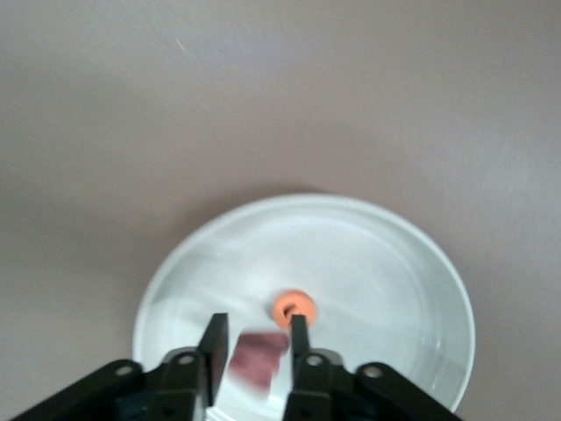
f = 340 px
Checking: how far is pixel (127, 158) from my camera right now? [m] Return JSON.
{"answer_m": 0.20}
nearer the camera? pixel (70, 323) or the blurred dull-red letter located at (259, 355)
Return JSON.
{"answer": "blurred dull-red letter located at (259, 355)"}
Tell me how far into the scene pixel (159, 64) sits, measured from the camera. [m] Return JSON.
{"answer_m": 0.19}
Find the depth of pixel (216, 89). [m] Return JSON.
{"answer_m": 0.19}
